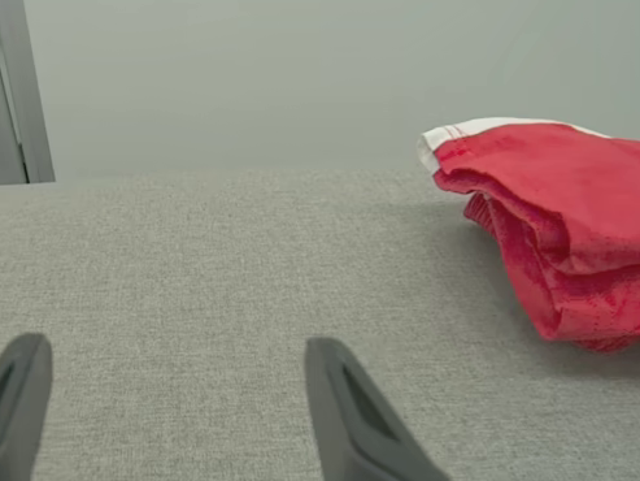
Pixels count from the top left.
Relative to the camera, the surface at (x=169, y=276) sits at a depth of 12.3 in.
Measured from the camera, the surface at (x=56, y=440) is 8.5 in away.
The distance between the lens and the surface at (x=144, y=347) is 10.4 in.
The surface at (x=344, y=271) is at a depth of 13.0 in.
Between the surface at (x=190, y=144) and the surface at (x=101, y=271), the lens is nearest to the surface at (x=101, y=271).
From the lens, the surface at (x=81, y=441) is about 8.6 in away.
